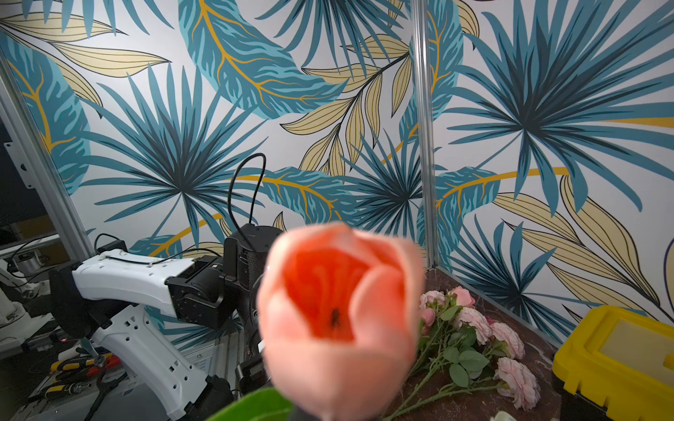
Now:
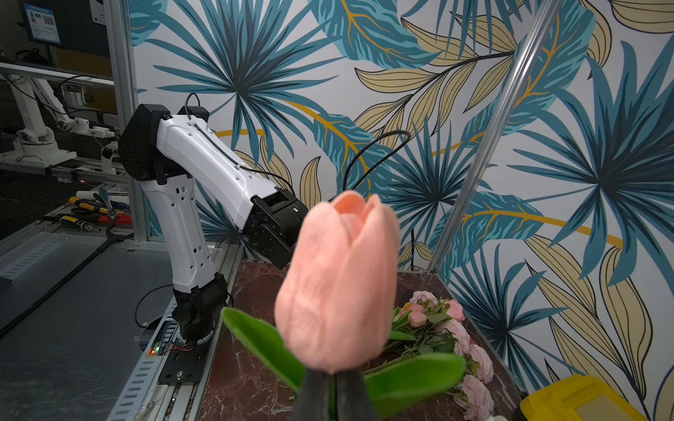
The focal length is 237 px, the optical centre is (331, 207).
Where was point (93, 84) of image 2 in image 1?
[43, 244]
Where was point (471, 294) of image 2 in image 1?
[475, 272]
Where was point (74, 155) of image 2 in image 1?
[49, 316]
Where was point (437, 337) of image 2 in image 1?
[456, 333]
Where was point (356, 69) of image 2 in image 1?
[282, 125]
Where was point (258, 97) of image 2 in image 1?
[203, 186]
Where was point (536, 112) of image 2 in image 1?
[449, 91]
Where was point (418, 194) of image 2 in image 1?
[386, 202]
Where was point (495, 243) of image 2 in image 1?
[472, 215]
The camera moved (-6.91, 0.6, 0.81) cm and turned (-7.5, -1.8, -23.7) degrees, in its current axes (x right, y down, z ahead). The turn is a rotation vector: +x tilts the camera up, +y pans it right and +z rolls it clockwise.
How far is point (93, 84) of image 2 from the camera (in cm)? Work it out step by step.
Match in image 1: (43, 244)
Lens distortion: small, but non-square pixels can throw off triangulation
Depth ≈ 68.0 cm
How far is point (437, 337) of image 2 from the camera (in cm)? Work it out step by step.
Match in image 1: (456, 333)
Lens distortion: small, but non-square pixels can throw off triangulation
Depth ≈ 55.4 cm
